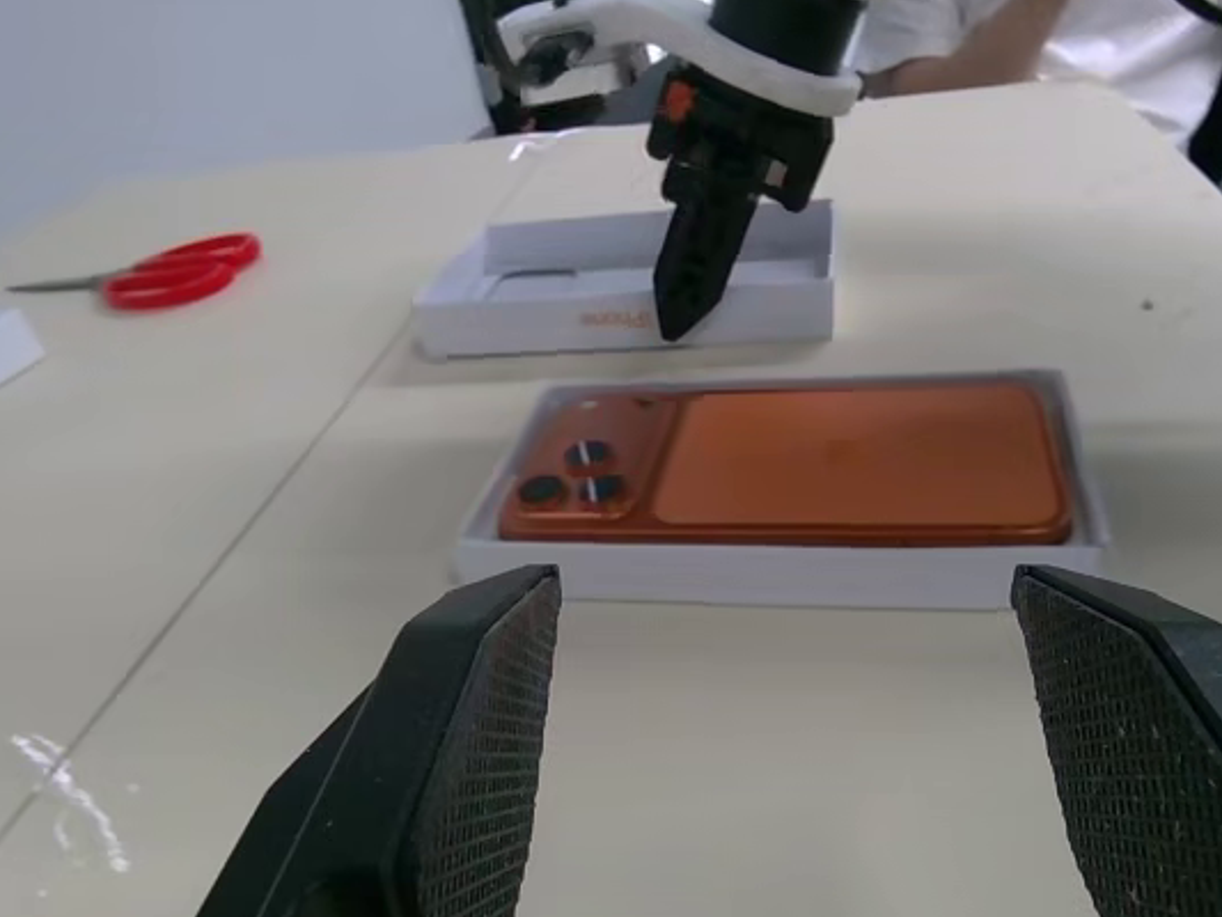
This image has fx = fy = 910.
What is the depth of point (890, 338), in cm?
36.3
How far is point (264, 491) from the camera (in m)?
0.336
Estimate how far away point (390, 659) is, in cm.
7.4
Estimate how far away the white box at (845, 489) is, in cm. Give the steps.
Actual size ≈ 17.5 cm
Endpoints: (487, 489), (1092, 489)
Size in the image = 1092 − 487 = 605 px
Depth = focal length × actual size / size in the image = 910 × 17.5 / 605 = 26.3 cm
